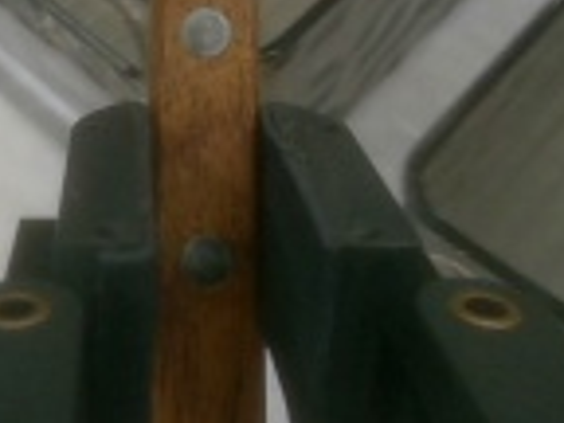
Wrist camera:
Say the depth of point <323, 107>. (Unit: cm) Return JSON.
Answer: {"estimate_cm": 22.7}
Tell me how far into the scene point <72, 248> sits, measured from the camera. (Unit: cm) Return JSON.
Answer: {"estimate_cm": 6.6}
How far away from the viewer does point <25, 142> sit in cm? Return JSON.
Answer: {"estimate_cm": 24.7}
Who is nearer to the camera, point <72, 9> or point <52, 72>? Return JSON.
Answer: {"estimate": "point <72, 9>"}
Assess if point <280, 291> is at a larger distance from the camera than point <526, 150>. Return JSON.
Answer: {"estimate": false}
Point <72, 9> to point <526, 150>, how far in cm? Return JSON.
Answer: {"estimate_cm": 13.0}
